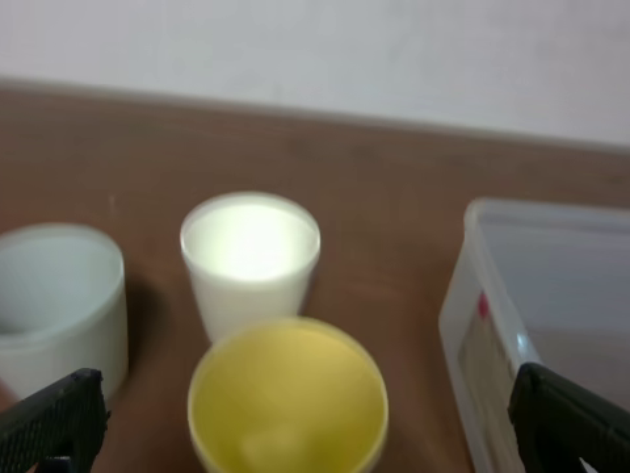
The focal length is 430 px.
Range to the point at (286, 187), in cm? The point at (286, 187) sits about 43.7 cm away.
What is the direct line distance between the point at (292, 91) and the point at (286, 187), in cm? I'd say 19.0 cm.
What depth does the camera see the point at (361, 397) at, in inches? About 7.4 in.
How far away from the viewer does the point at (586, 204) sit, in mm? It's about 472 mm away.
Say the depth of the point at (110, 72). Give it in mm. 562 mm, roughly.
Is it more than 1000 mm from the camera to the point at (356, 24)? no
